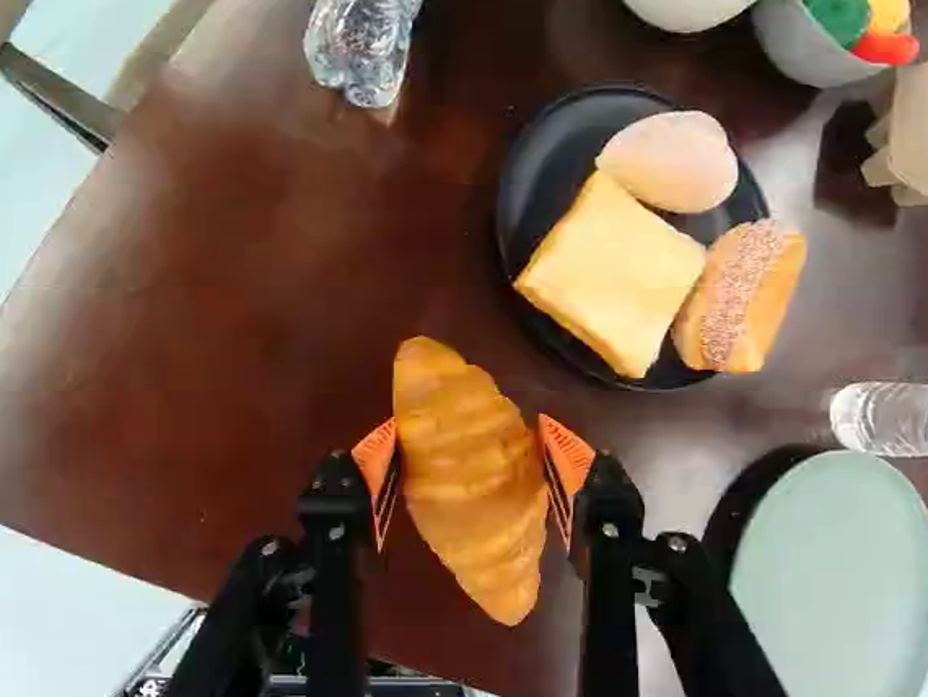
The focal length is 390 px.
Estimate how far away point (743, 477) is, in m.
0.325
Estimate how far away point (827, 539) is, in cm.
32.6
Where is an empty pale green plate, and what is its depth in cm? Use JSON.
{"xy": [842, 585], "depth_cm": 32.6}
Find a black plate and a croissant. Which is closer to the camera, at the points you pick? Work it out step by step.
Black plate: pixel (525, 210), depth ≈ 29.8 cm
Croissant: pixel (481, 494), depth ≈ 15.8 cm
Depths: 15.8 < 29.8
Closer to the camera: croissant
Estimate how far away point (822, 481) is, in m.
0.327
